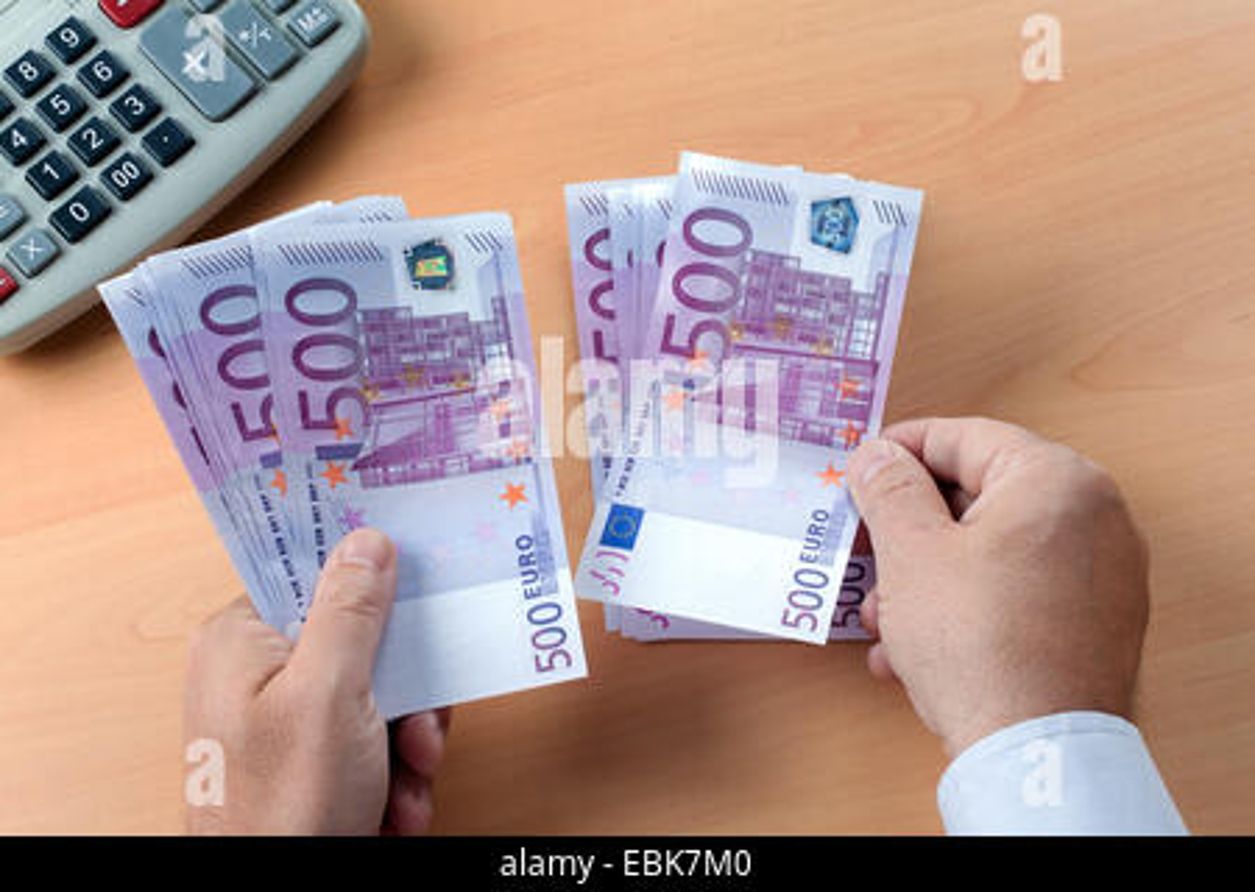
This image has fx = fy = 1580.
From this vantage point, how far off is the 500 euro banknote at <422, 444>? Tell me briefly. Close to 53.5 cm.
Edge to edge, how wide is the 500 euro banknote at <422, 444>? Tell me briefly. Just about 8.7 cm.
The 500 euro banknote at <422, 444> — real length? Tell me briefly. around 16.4 cm
